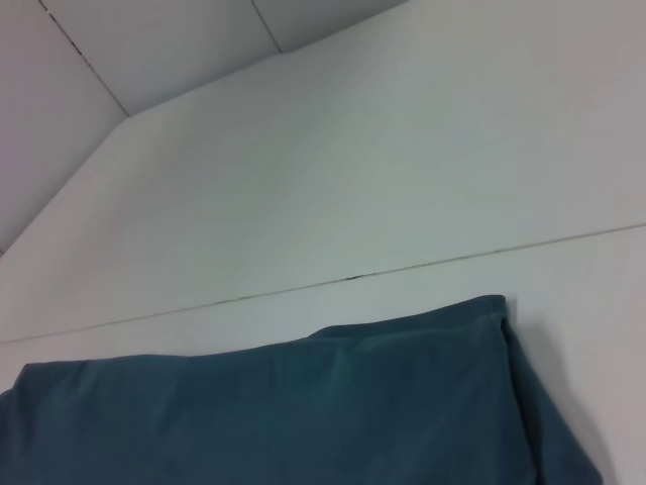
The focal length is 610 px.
Q: Estimate the camera's range to pixel column 179, row 38.
A: Seen from the camera, pixel column 179, row 38 lies at a depth of 106 cm.
Q: What is the depth value of pixel column 522, row 20?
A: From the viewpoint of this photo, pixel column 522, row 20 is 66 cm away.
Q: Determine the distance from the shirt at column 405, row 403 to pixel column 56, row 246.
A: The Euclidean distance from the shirt at column 405, row 403 to pixel column 56, row 246 measures 69 cm.
Q: Let me know the depth of pixel column 56, row 246.
A: The camera sees pixel column 56, row 246 at a depth of 88 cm.
Q: Pixel column 179, row 38 to pixel column 472, row 329, how far?
A: The 3D distance between pixel column 179, row 38 and pixel column 472, row 329 comes to 89 cm.
Q: Which of these two is further from the camera: the shirt at column 405, row 403, pixel column 245, row 97?
A: Between the shirt at column 405, row 403 and pixel column 245, row 97, the greater distance from the camera belongs to pixel column 245, row 97.
Q: Of pixel column 240, row 391 and pixel column 472, row 329, which has the smaller depth?
A: Looking at pixel column 240, row 391 and pixel column 472, row 329, the camera sits closer to pixel column 472, row 329.
